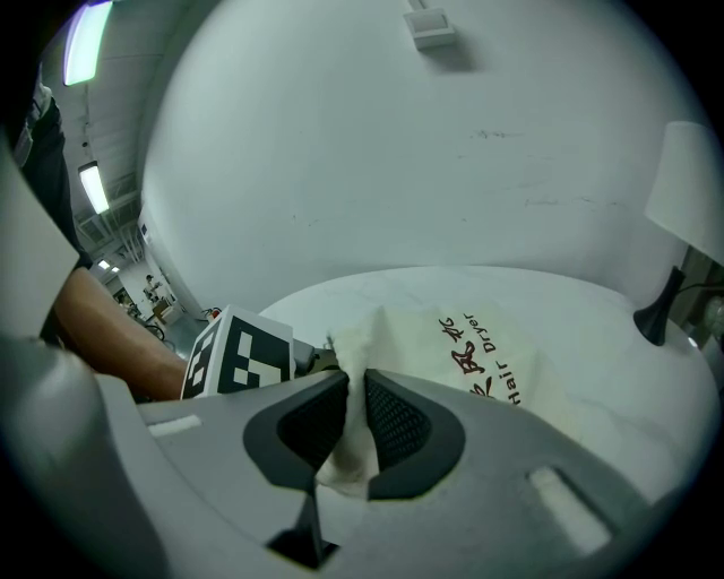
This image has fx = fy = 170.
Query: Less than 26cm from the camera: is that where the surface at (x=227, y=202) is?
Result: no
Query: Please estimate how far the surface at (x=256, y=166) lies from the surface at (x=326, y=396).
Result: 70.1cm
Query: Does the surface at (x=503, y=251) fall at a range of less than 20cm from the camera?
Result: no
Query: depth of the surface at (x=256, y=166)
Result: 46.7cm
